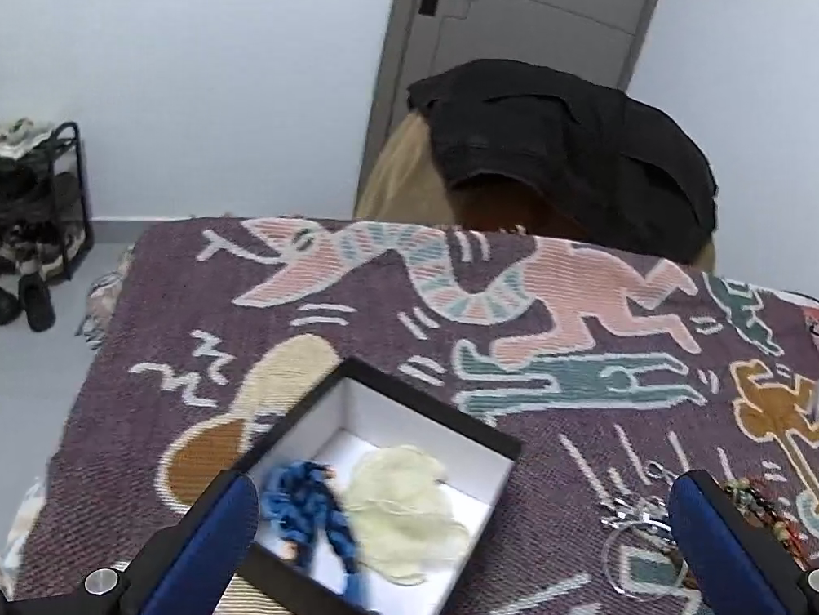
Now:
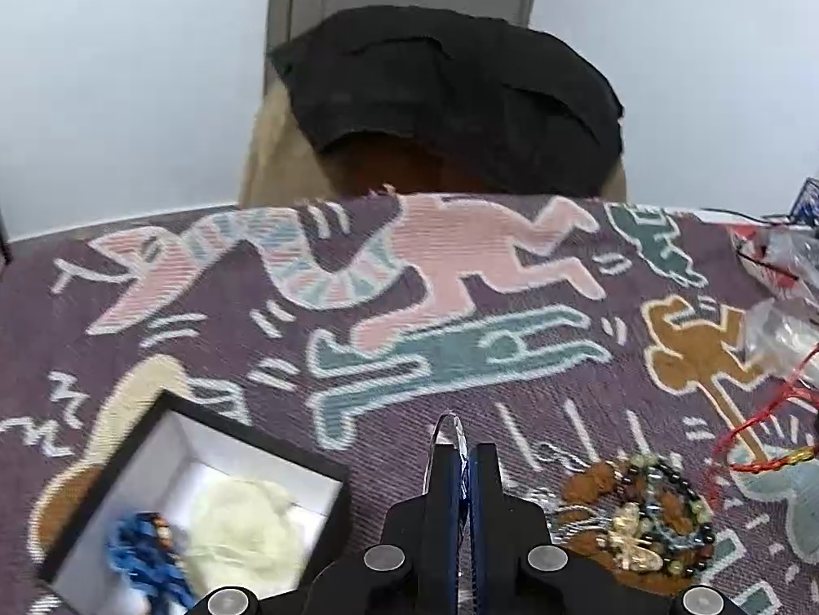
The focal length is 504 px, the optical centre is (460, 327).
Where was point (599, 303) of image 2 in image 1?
[695, 356]
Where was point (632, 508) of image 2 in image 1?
hidden
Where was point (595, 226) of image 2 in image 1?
[695, 290]
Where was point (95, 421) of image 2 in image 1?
[242, 381]
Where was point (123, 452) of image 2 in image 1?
[300, 407]
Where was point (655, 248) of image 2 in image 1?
[742, 317]
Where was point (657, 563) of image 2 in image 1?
hidden
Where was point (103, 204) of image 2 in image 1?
[194, 203]
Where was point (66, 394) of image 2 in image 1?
[210, 352]
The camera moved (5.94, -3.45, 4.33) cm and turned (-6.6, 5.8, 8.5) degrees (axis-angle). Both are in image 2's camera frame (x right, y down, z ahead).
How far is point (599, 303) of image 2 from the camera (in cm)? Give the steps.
Same point in image 1: (695, 356)
Lens distortion: too large to triangulate
Depth ≈ 43.1 cm
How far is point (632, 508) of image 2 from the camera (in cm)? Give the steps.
Same point in image 1: hidden, so can't triangulate
Depth ≈ 25.5 cm
